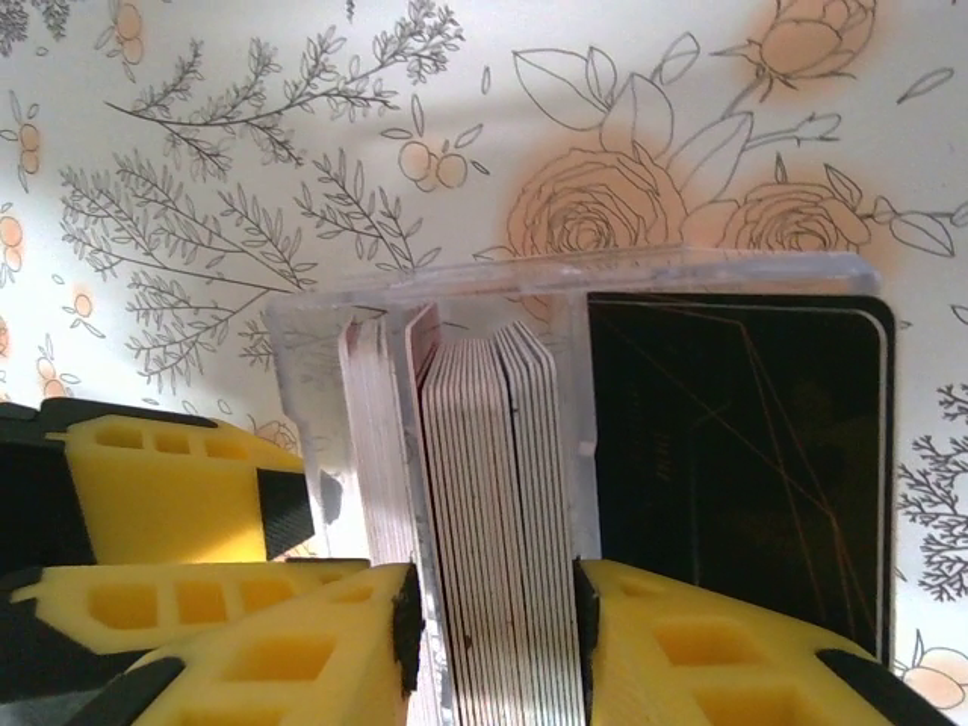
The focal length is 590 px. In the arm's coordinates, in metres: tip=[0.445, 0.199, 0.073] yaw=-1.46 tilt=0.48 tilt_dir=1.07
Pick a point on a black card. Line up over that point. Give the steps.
Black card: pixel (744, 407)
Spot straight below the gripper: (496, 587)
Gap right in the image ~ 0.035 m
Gap up in the image ~ 0.030 m
Image right, in the arm's axes = (cos(yaw), sin(yaw)) = (cos(-1.46), sin(-1.46)) = (0.111, -0.994)
Image up, in the arm's axes = (-sin(yaw), cos(yaw)) = (0.994, 0.111)
Move = gap right * image right + gap up * image up = 0.035 * (0.111, -0.994) + 0.030 * (0.994, 0.111) = (0.034, -0.031) m
Goal = tip + move = (0.445, 0.199) + (0.034, -0.031) = (0.479, 0.168) m
Length of the move = sqrt(0.034**2 + (-0.031)**2) = 0.046 m
Lined up to begin with (within 0.02 m)? 0.046 >= 0.02, so no
